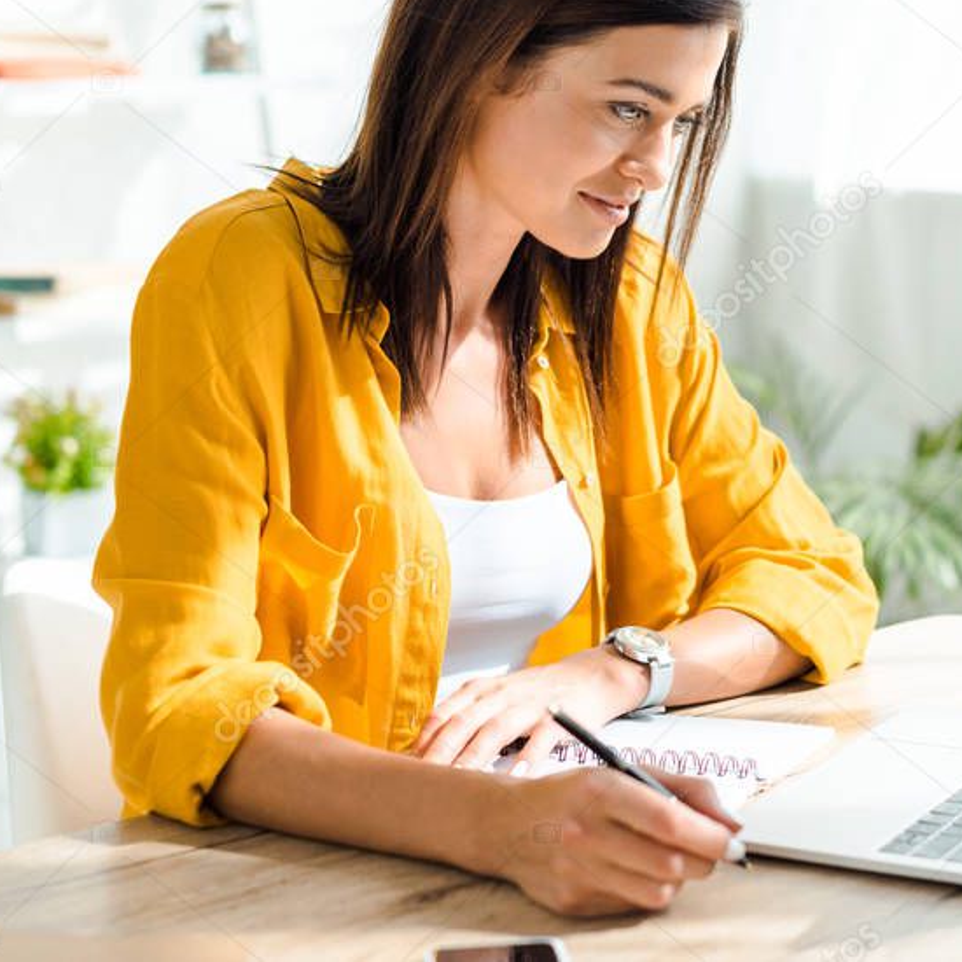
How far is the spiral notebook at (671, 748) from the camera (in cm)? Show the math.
Edge pixels: (497, 767), (834, 735)
Physical size ≈ 25.4 cm
Size in pixels = √((834 - 497)² + (767 - 735)²) = 339 px
Focal length ≈ 1840 px
Depth = focal length · physical size / size in pixels = 1840 · 25.4 / 339 = 137.9 cm
